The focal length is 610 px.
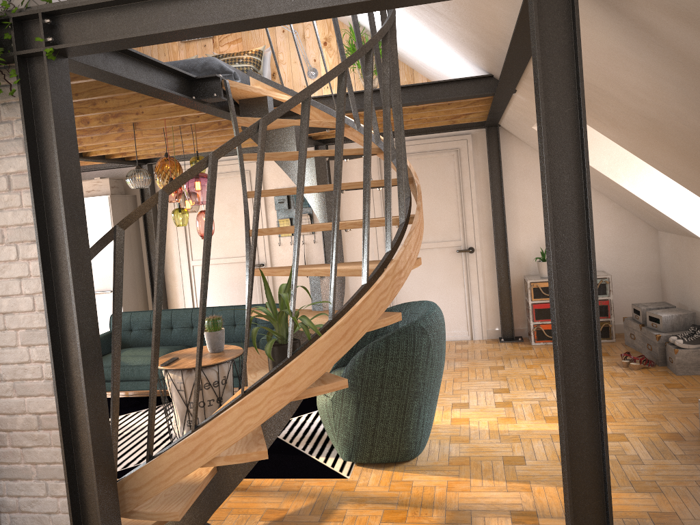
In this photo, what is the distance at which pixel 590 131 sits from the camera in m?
5.30

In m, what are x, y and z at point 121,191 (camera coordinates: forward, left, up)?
(7.31, 2.76, 0.55)

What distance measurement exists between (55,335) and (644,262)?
594 centimetres

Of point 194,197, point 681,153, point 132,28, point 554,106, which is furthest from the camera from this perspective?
point 194,197

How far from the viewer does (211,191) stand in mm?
2540

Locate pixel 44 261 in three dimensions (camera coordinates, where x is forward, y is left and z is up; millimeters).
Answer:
(2371, 1198, -97)

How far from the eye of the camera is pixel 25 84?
2.35 metres

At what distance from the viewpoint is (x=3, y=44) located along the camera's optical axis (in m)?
2.38

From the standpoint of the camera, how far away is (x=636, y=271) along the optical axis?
650cm

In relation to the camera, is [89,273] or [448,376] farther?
[448,376]

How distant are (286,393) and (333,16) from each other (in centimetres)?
153

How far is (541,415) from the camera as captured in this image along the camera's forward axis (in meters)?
4.42

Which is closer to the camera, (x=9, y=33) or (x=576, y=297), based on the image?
(x=576, y=297)

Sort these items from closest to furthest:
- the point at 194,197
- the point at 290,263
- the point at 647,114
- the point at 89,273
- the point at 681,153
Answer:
1. the point at 89,273
2. the point at 647,114
3. the point at 681,153
4. the point at 194,197
5. the point at 290,263

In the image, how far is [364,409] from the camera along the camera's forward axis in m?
3.70

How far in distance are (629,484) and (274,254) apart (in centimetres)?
475

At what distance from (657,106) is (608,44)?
52cm

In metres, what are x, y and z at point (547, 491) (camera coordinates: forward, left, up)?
(3.32, -1.08, -1.40)

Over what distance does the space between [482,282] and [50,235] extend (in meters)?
5.18

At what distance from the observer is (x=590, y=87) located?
10.2ft

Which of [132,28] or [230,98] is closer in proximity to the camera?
[132,28]

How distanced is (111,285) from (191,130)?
110 inches

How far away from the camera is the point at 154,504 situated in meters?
2.68
